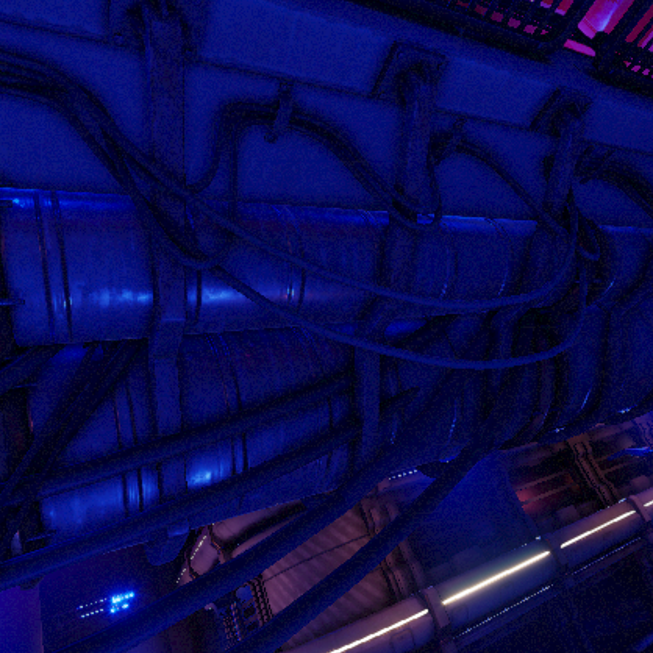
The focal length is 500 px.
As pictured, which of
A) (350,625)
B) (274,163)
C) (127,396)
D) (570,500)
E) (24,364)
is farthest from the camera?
(570,500)

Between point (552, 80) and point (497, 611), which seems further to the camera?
point (497, 611)

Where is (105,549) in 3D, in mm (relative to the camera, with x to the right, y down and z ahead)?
(-1249, 1280, 2890)

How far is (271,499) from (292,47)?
3157 millimetres

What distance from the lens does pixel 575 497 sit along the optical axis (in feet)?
60.9

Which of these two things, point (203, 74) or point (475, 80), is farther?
point (475, 80)

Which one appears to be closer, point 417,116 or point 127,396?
point 417,116

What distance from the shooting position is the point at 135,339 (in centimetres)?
353

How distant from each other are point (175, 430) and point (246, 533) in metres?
13.5

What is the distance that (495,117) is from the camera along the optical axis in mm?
3819

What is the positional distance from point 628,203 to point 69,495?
625 cm

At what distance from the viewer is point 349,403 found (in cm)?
404

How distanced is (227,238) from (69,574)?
2583 cm

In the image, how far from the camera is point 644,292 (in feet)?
17.1

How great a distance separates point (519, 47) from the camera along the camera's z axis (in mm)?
3715

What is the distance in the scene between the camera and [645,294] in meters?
5.20

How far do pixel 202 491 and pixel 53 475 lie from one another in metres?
0.84

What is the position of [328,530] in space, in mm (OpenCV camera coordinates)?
(112, 6163, 14695)

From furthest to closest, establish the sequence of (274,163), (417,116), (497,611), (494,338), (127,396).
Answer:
1. (497,611)
2. (494,338)
3. (274,163)
4. (127,396)
5. (417,116)

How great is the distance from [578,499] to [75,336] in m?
20.5

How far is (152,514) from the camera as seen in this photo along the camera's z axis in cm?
305

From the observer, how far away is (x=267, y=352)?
3.94 meters

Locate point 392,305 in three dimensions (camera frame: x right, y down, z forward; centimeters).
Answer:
(48, -14, 354)
